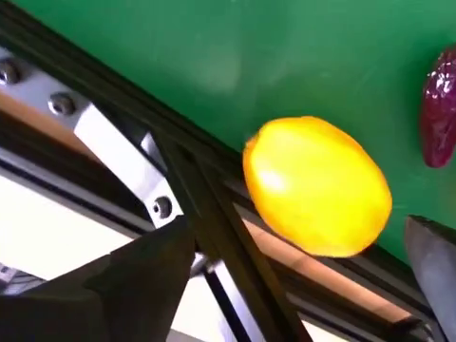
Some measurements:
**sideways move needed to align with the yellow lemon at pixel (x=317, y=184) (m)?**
right 0.007m

